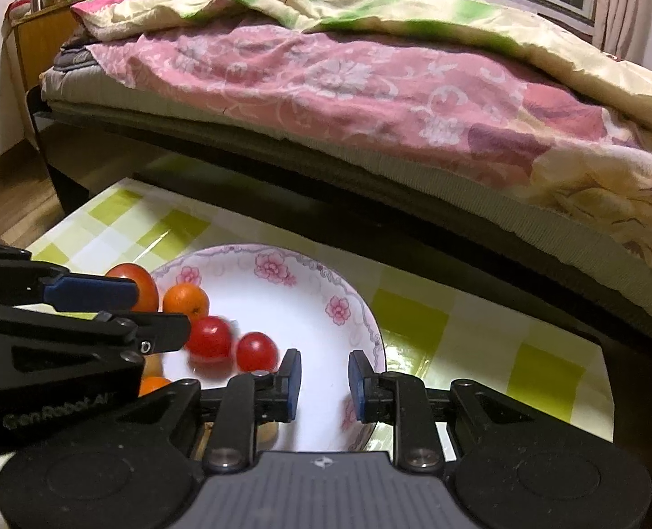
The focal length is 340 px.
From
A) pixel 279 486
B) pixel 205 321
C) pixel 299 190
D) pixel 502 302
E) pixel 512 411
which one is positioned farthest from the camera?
pixel 299 190

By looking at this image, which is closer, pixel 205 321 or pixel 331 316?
pixel 205 321

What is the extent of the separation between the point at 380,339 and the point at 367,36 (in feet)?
0.728

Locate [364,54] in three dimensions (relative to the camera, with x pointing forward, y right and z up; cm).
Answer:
(20.0, 2.7, 14.7)

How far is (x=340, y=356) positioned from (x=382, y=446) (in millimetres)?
62

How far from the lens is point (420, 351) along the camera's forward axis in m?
0.215

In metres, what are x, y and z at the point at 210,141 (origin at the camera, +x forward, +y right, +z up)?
(0.297, -0.111, 0.120)

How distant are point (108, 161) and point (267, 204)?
0.327m

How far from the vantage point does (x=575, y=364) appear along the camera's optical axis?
183 mm

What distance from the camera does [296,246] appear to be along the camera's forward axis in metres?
0.275

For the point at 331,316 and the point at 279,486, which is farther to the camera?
the point at 331,316

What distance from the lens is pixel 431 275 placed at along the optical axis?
23.7 cm

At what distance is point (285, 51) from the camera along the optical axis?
0.713 feet

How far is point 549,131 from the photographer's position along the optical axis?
14.5 centimetres

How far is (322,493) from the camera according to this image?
0.046 metres

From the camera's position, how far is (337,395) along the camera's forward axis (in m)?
0.185

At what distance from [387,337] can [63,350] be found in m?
0.193

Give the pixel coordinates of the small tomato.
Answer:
[256, 351]
